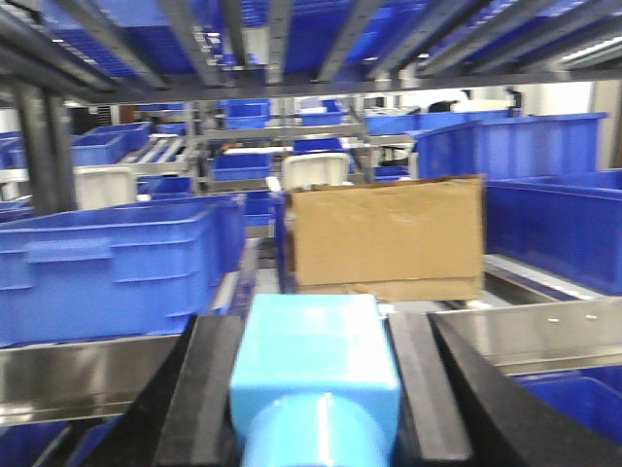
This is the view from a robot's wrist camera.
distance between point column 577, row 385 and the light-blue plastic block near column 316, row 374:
1.147 m.
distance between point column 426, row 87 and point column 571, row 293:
0.756 m.
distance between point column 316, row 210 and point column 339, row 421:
0.667 m.
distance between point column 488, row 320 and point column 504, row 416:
0.613 m.
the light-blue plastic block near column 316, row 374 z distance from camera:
0.087 m.
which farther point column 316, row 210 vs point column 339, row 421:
Point column 316, row 210.
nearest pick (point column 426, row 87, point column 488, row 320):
Point column 488, row 320.
